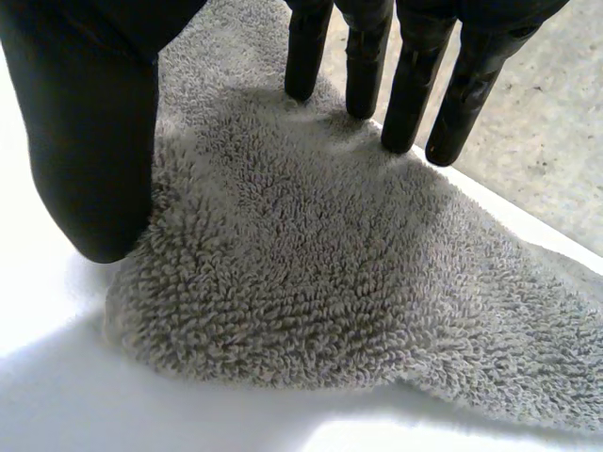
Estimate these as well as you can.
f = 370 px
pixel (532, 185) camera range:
597 millimetres
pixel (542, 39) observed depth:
555 millimetres
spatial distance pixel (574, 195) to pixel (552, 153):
74 millimetres
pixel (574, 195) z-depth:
571 millimetres
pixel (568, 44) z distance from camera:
541 millimetres
